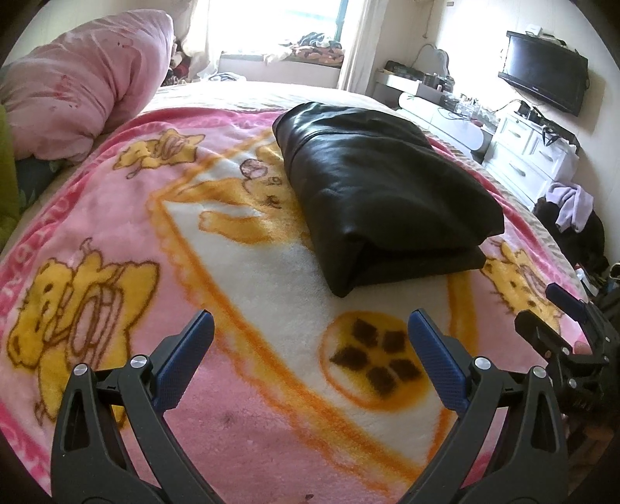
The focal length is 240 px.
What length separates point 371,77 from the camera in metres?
2.266

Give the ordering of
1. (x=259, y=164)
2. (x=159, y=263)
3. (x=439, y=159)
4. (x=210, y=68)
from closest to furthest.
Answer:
(x=159, y=263)
(x=439, y=159)
(x=259, y=164)
(x=210, y=68)

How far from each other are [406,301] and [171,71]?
2.284m

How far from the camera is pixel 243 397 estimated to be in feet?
0.415

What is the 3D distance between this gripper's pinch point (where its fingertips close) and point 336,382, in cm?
6.2

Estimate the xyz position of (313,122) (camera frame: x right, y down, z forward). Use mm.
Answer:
(6, -166, 286)

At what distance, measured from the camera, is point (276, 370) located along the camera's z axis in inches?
5.76

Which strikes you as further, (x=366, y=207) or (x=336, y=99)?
(x=336, y=99)

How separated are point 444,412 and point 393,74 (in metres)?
2.984

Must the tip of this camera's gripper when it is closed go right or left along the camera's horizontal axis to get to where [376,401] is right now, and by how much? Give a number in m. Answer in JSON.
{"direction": "right", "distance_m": 0.047}

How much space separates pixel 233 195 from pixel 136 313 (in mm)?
187

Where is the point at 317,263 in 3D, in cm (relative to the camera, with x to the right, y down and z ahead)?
(0.8, 1.5, 23.0)

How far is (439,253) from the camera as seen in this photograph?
0.713 feet

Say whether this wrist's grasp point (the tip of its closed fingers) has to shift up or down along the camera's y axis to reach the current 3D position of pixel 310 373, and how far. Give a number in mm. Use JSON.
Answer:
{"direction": "down", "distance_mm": 52}

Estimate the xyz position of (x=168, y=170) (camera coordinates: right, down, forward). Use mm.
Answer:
(-226, -124, 324)

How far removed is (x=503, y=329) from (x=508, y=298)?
2.38 inches

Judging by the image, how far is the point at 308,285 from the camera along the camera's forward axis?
20.8cm

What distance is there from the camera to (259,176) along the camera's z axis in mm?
334

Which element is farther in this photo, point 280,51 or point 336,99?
point 280,51

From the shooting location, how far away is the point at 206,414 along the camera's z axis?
0.112 meters

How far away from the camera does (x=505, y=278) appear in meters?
0.253

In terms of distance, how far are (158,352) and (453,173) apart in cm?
28.5

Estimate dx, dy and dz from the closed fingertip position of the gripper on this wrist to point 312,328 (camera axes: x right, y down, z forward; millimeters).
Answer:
(2, 28, 47)

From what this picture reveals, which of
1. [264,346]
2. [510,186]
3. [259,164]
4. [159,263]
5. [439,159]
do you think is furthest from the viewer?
[510,186]

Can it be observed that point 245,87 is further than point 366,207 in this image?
Yes

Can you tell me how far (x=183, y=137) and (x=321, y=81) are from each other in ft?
8.456

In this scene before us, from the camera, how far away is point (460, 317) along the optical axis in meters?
0.201
